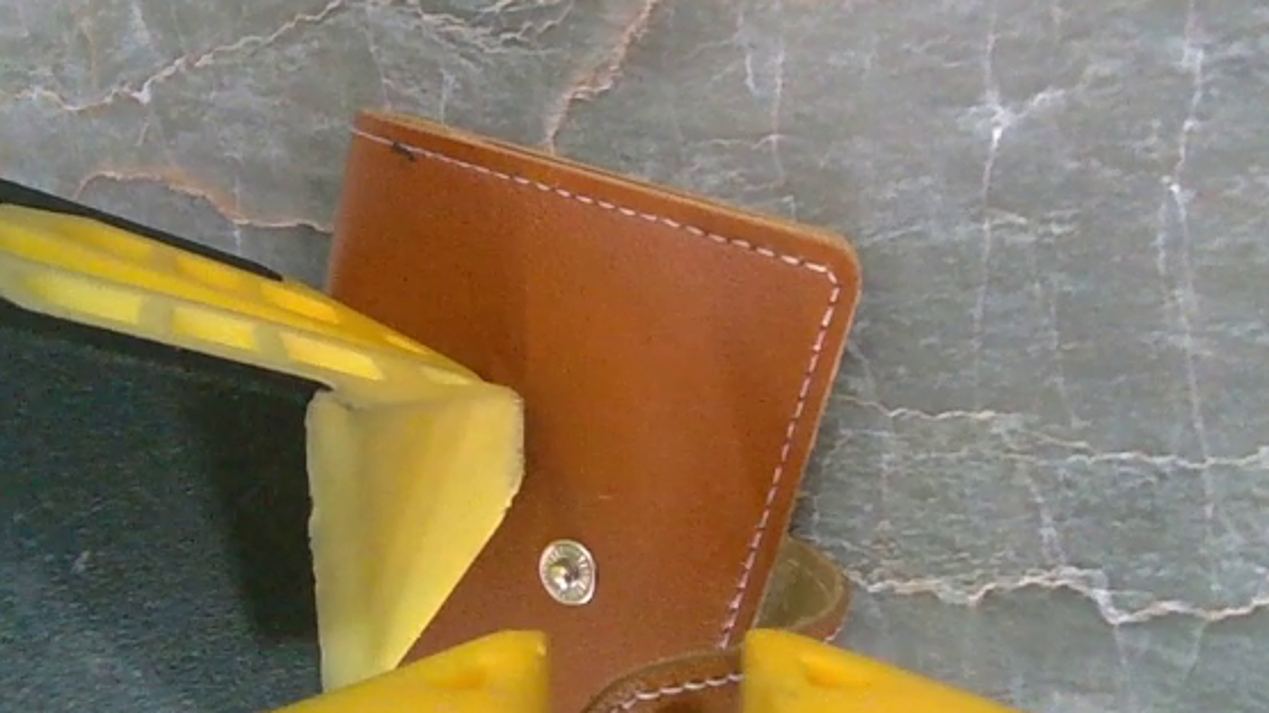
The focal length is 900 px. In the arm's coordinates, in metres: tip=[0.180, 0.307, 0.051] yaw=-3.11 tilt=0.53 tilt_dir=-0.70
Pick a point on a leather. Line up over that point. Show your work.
Leather: pixel (668, 327)
Where the gripper would land: (687, 630)
Offset right in the image ≈ -0.006 m
Offset up in the image ≈ 0.035 m
Image right, in the arm's axes = (cos(yaw), sin(yaw)) = (cos(-3.11), sin(-3.11)) = (-1.000, -0.032)
Image up, in the arm's axes = (-sin(yaw), cos(yaw)) = (0.032, -1.000)
Move = offset right × image right + offset up × image up = -0.006 × (-1.000, -0.032) + 0.035 × (0.032, -1.000) = (0.007, -0.035) m
Target = tip + move = (0.180, 0.307) + (0.007, -0.035) = (0.187, 0.272) m
Distance to move = √(0.007² + (-0.035)²) = 0.036 m
Lined up before moving (within 0.02 m)? 0.036 ≥ 0.02, so no
